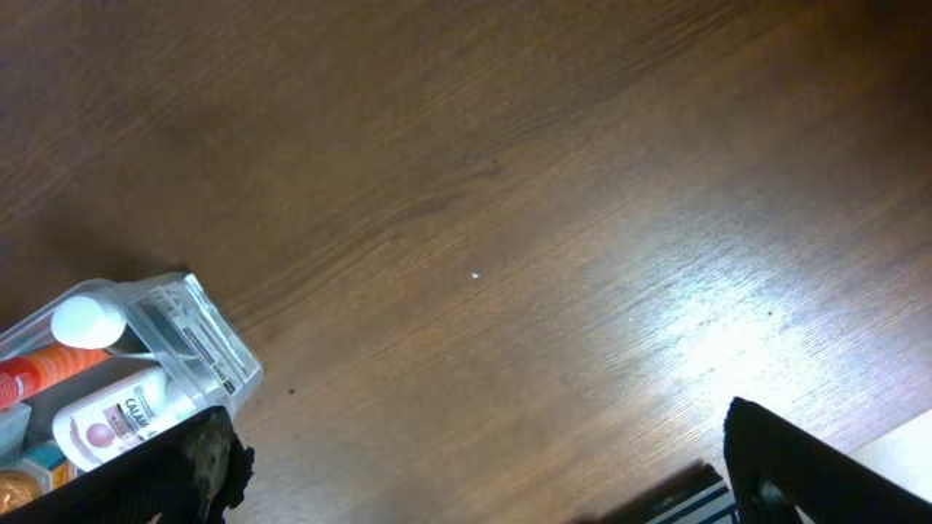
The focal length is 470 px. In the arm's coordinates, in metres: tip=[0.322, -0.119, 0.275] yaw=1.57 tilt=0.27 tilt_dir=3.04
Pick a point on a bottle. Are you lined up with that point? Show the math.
Bottle: pixel (34, 371)
Spot straight below the gripper: (454, 247)
Gap right in the image ≈ -0.273 m
Gap up in the image ≈ -0.071 m
Image right, in the arm's axes = (cos(yaw), sin(yaw)) = (cos(1.57), sin(1.57)) = (0.001, 1.000)
Image up, in the arm's axes = (-sin(yaw), cos(yaw)) = (-1.000, 0.001)
Move = gap right * image right + gap up * image up = -0.273 * (0.001, 1.000) + (-0.071) * (-1.000, 0.001) = (0.071, -0.273) m
New position = tip + move = (0.322, -0.119) + (0.071, -0.273) = (0.393, -0.392) m
Length of the move = sqrt(0.071^2 + (-0.273)^2) = 0.282 m
Lined up (within 0.02 m)? 0.282 >= 0.02, so no
